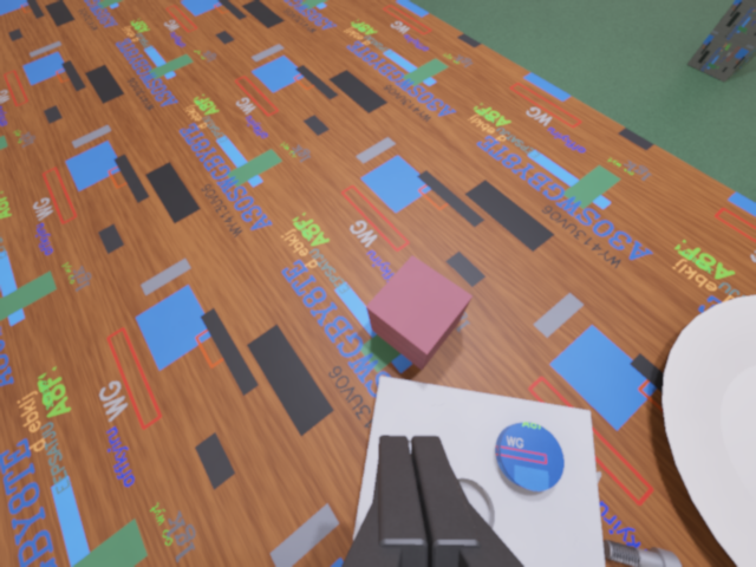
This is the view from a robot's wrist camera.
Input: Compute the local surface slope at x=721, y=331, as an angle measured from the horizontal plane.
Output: 21 degrees.
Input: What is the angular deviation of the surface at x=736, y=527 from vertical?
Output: 69 degrees.
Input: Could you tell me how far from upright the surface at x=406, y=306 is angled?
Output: 90 degrees.
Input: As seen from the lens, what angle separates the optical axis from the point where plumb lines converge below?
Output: 26 degrees.
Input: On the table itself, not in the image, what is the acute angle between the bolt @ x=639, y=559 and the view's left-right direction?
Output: 13 degrees.
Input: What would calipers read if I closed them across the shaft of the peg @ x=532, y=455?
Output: 1.5 in.
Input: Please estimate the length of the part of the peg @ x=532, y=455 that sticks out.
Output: 0.5 in.
